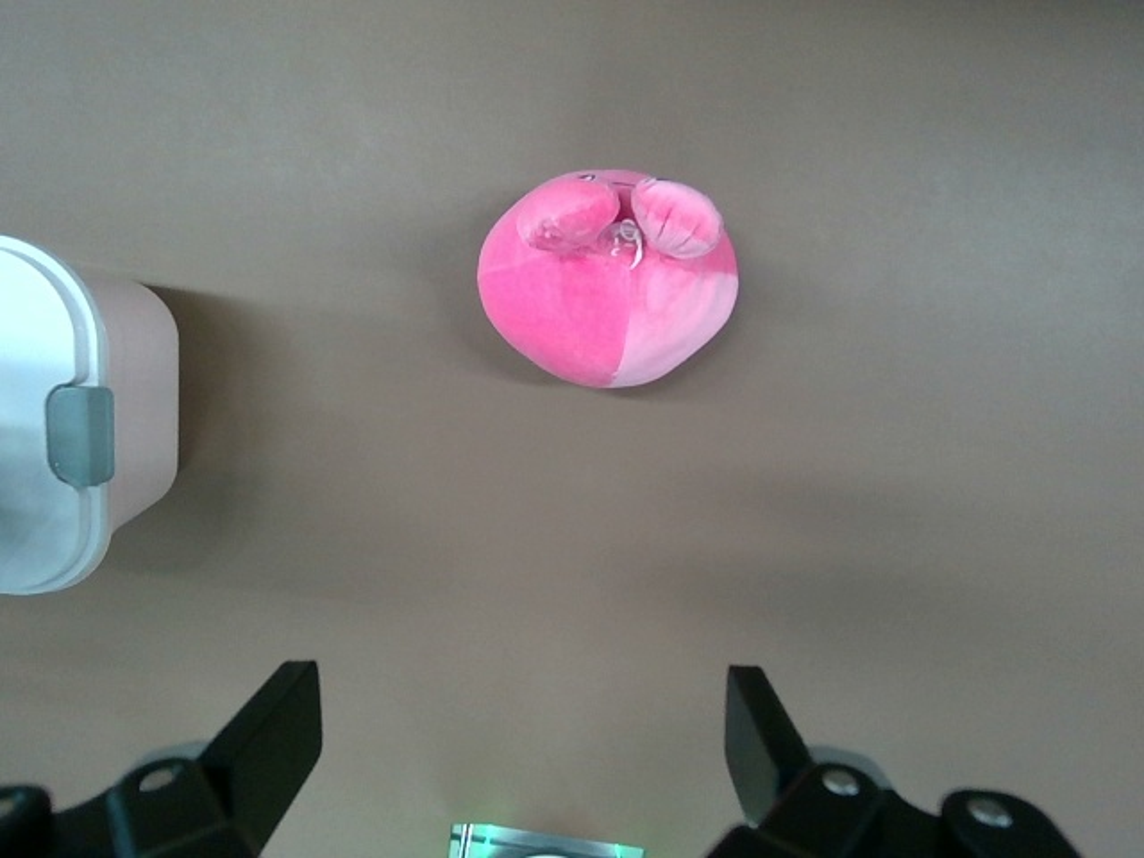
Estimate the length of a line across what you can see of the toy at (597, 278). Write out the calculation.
Physical size ≈ 17.9 cm
Endpoints: (478, 278), (737, 278)
Size in pixels = 737 - 478 = 259 px
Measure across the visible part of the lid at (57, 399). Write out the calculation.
Physical size ≈ 22.1 cm
Endpoints: (57, 261), (57, 588)
Size in pixels = 588 - 261 = 327 px
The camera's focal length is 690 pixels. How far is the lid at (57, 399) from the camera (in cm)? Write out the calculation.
Depth = focal length × physical size / size in pixels = 690 × 22.1 / 327 = 46.6 cm
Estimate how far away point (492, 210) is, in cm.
56.1
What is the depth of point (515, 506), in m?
0.613
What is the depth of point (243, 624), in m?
0.641
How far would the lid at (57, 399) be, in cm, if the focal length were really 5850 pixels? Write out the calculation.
Depth = focal length × physical size / size in pixels = 5850 × 22.1 / 327 = 395.4 cm
